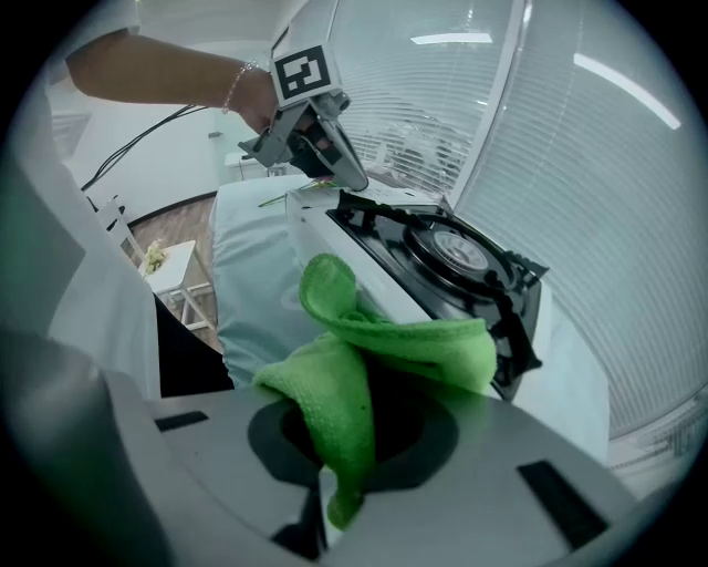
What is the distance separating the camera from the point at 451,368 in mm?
68

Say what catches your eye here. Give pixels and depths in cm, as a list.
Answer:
- stove [443,266]: 12.6 cm
- green cloth [341,388]: 7.4 cm

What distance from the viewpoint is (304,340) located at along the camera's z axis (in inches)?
5.87

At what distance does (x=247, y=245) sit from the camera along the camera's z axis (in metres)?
0.229

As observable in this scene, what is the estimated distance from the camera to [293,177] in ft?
1.671

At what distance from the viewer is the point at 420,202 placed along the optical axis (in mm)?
259

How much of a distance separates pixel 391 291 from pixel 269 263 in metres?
0.180

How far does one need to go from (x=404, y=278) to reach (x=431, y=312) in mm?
31

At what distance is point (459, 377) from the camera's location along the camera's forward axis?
0.067 metres

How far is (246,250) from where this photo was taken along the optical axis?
22.0 cm

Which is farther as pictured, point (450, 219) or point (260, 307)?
point (450, 219)

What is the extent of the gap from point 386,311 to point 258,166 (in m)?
1.522

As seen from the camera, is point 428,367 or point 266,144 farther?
point 266,144

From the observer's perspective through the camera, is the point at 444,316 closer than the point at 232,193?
Yes

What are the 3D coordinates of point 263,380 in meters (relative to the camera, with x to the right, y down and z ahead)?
(-0.047, 0.049, 0.072)

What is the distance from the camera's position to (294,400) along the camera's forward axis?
0.065m

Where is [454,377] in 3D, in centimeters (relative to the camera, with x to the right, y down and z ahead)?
(4.7, 4.5, 6.8)
